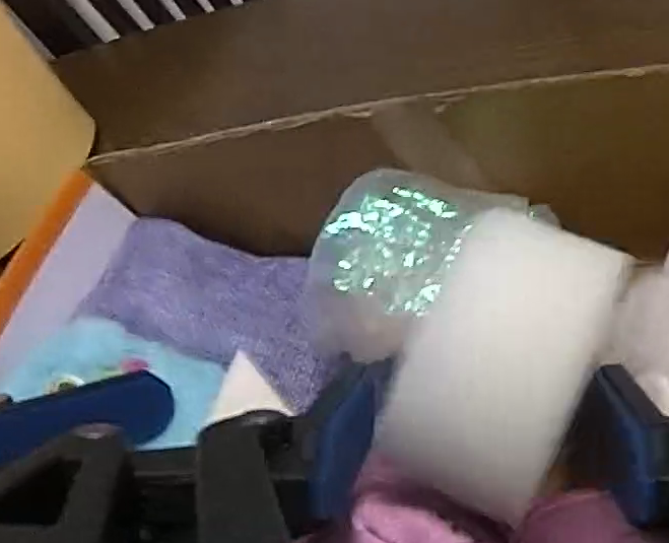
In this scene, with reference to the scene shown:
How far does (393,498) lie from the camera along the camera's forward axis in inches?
6.36

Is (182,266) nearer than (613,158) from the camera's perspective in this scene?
No

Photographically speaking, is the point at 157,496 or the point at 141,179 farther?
the point at 141,179

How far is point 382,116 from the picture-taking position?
20.9 cm

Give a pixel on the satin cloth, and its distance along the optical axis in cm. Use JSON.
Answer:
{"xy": [422, 541], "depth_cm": 15.4}

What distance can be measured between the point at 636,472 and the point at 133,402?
0.147 meters

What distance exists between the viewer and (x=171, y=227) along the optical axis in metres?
0.276

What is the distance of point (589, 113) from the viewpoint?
0.593ft

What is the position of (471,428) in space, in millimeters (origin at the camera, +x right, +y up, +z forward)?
(22, -26, 121)

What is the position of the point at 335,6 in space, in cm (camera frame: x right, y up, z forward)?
(-0.3, 15.4, 42.4)

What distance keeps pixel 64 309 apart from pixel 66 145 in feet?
0.651

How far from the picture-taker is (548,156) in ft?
0.646

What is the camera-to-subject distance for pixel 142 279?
262mm

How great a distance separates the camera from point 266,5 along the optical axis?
1.554ft

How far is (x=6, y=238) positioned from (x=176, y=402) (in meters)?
0.265

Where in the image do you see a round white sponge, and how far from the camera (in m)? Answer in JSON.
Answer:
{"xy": [493, 379], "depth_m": 0.120}

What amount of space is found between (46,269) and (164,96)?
219 millimetres

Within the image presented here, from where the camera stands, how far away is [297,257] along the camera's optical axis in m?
0.272

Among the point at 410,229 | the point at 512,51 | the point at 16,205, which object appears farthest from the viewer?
the point at 16,205

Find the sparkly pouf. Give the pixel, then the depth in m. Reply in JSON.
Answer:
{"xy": [392, 257], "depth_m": 0.184}
